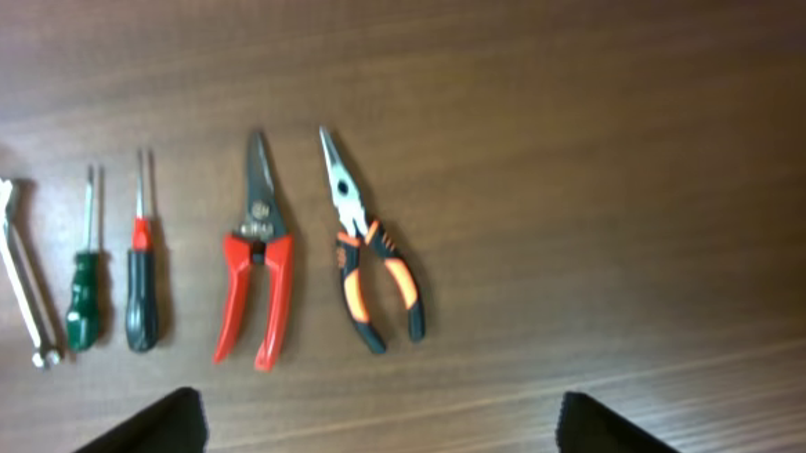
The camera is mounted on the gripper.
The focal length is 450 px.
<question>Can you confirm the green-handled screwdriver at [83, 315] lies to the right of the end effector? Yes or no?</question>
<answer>no</answer>
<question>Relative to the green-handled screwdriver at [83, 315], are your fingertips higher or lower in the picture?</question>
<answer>lower</answer>
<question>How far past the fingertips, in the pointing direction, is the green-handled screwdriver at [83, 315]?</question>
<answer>20.2 cm</answer>
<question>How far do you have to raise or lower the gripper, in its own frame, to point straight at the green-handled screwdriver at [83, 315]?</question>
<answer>down 11.0 cm</answer>
